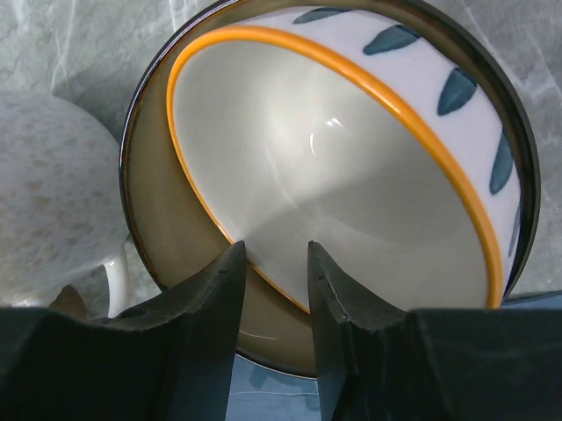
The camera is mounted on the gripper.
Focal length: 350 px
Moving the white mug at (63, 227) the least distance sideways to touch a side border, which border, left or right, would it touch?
Left
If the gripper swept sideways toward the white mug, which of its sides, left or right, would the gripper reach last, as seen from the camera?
Left
